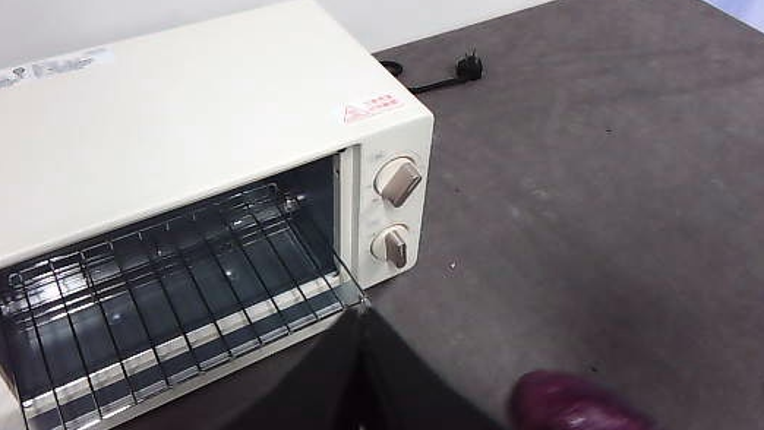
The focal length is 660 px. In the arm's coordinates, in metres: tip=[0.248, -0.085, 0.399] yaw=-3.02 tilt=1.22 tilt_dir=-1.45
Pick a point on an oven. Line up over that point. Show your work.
Oven: pixel (125, 218)
Where the gripper would land: below the picture
Offset right in the picture ≈ -0.143 m
Offset up in the picture ≈ 0.227 m
Picture right, in the arm's axes = (cos(yaw), sin(yaw)) = (cos(-3.02), sin(-3.02)) = (-0.993, -0.121)
Picture up, in the arm's axes = (-sin(yaw), cos(yaw)) = (0.121, -0.993)
Move = offset right × picture right + offset up × picture up = -0.143 × (-0.993, -0.121) + 0.227 × (0.121, -0.993) = (0.169, -0.208) m
Goal = tip + move = (0.248, -0.085) + (0.169, -0.208) = (0.417, -0.293) m
Distance to move = √(0.169² + (-0.208)²) = 0.268 m
Lined up already (within 0.02 m)? 0.268 ≥ 0.02, so no
